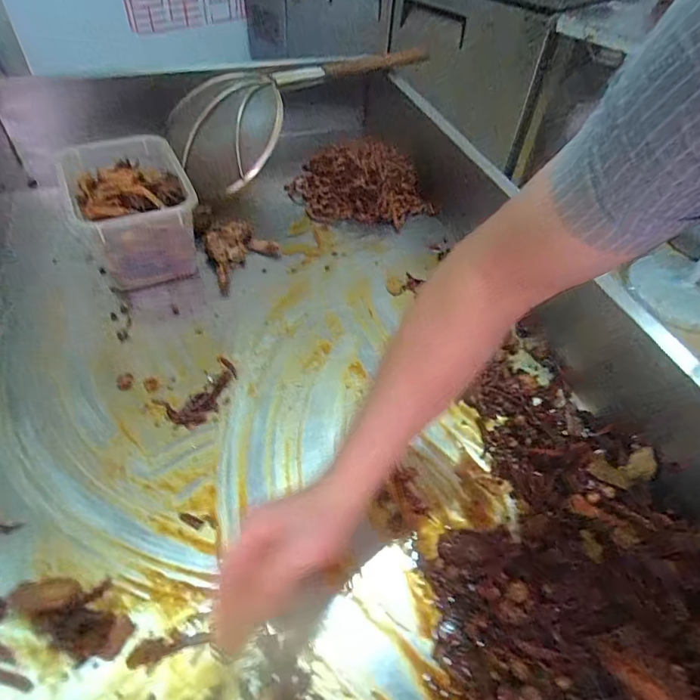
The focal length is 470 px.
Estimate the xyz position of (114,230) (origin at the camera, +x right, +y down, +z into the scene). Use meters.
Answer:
(-0.291, -0.147, 0.580)

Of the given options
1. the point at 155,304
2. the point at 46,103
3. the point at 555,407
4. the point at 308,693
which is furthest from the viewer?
the point at 46,103

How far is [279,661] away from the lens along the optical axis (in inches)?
16.19

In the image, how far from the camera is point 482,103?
139.4 centimetres

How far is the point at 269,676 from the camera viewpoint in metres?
0.401

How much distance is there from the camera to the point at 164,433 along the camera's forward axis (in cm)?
54.0

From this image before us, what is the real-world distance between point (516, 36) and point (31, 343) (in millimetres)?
1313

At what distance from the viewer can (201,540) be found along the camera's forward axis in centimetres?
46.6

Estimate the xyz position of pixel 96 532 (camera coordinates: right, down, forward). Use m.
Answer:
(-0.251, 0.181, 0.465)

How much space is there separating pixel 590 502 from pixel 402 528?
0.624 ft

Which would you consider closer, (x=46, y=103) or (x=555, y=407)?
(x=555, y=407)

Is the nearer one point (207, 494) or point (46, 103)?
point (207, 494)

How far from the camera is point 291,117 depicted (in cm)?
83.2

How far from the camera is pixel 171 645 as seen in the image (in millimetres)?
409

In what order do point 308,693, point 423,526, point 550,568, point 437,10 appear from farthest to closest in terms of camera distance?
point 437,10 > point 423,526 > point 550,568 > point 308,693

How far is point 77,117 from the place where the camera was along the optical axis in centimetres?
78.4

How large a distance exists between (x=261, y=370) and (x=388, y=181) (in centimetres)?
39.6

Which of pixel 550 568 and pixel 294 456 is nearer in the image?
pixel 550 568

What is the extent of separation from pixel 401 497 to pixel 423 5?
127.5 cm

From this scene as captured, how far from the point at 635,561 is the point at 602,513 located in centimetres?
5.0

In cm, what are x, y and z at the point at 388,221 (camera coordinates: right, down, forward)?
(6.5, -21.6, 79.0)

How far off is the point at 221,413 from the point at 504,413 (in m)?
0.344

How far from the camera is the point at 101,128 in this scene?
0.814 meters
